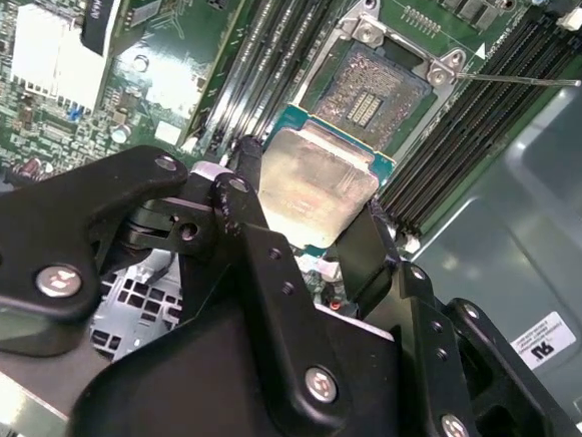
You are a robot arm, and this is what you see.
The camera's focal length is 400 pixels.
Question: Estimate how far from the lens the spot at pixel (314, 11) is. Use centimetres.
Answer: 19.7

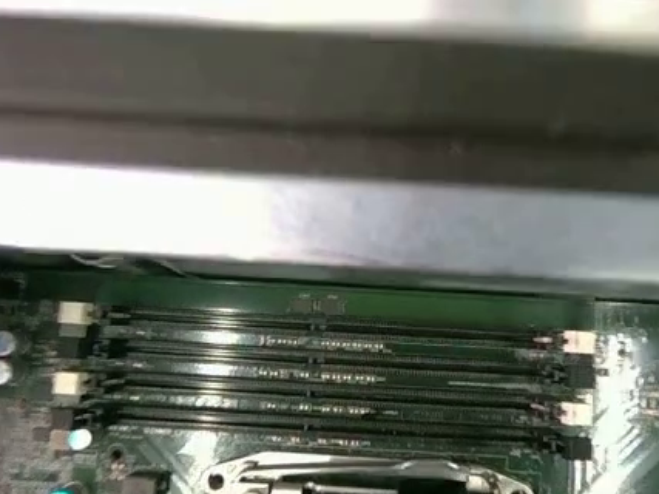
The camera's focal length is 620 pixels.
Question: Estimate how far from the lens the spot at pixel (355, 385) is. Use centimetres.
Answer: 18.9

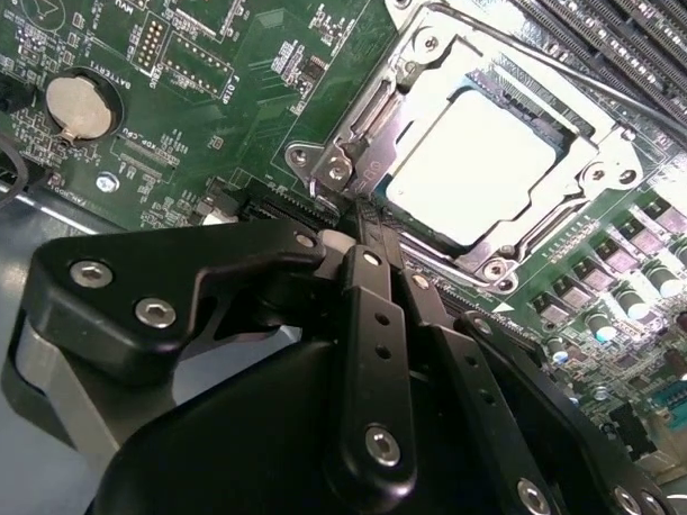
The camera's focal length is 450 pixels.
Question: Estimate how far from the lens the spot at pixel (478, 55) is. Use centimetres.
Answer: 12.4

